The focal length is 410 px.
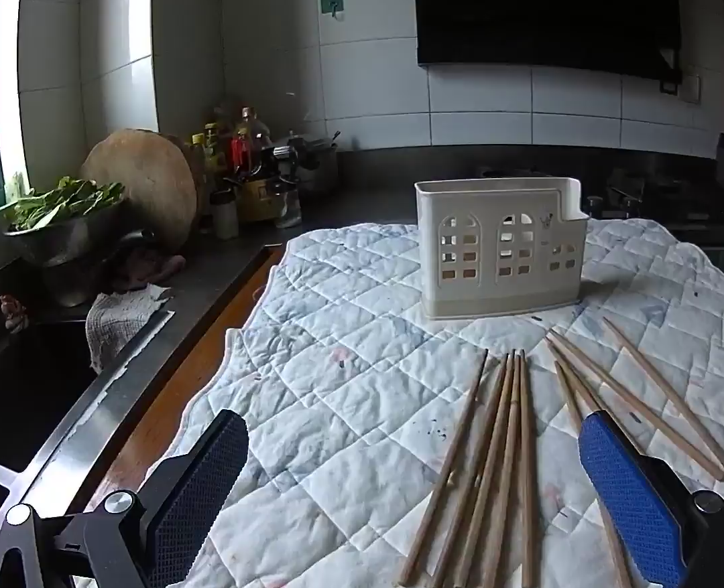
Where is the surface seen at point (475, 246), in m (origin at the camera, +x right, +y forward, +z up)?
(0.117, 0.415, 0.049)

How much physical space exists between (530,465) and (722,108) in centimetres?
163.7

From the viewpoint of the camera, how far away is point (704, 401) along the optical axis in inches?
10.31

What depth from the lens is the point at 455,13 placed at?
0.970m

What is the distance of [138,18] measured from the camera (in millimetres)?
734

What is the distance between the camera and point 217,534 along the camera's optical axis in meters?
0.232

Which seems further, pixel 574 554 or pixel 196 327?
pixel 196 327

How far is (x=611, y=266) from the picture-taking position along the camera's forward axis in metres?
0.530

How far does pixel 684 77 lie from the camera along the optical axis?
3.187ft

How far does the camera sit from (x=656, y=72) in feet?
3.101

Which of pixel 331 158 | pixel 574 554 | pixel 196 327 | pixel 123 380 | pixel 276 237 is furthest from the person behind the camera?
pixel 331 158

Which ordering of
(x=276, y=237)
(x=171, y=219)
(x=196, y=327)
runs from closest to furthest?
(x=196, y=327) < (x=171, y=219) < (x=276, y=237)

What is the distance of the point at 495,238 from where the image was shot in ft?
1.340

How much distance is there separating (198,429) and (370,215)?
71.6 centimetres

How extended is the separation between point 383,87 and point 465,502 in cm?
121.1

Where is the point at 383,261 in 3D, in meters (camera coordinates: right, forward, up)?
(0.033, 0.632, 0.050)

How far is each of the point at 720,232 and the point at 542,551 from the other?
99.0 cm

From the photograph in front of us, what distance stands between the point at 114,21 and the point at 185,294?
2.531 ft

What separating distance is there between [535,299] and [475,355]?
0.118 meters

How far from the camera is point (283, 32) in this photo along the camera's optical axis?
111.1 cm

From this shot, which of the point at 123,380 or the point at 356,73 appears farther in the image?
the point at 356,73

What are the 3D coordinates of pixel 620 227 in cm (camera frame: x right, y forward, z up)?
(49.3, 67.8, 13.2)

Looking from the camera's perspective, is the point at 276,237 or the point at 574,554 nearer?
the point at 574,554
